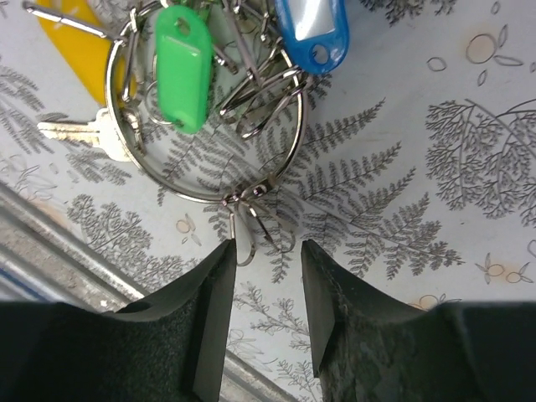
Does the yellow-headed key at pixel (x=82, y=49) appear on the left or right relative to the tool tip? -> Left.
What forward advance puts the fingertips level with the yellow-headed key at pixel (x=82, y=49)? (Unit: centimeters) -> 4.9 centimeters.
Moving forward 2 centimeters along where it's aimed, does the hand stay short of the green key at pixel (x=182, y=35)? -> Yes.
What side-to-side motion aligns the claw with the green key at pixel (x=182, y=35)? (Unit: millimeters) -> Left 29 millimeters.
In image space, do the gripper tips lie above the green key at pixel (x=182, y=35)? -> No.
